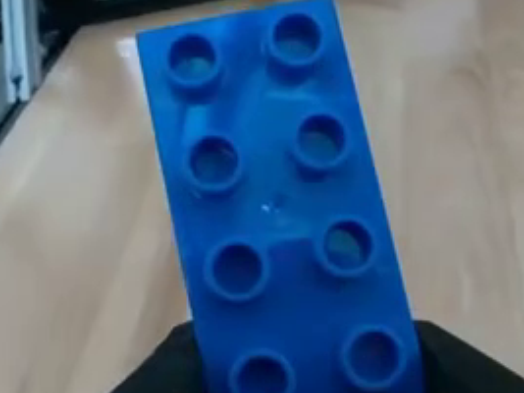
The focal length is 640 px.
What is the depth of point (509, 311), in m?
0.240
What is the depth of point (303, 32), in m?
0.104
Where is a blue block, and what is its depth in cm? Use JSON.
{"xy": [281, 209], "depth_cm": 9.7}
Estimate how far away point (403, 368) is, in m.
0.091
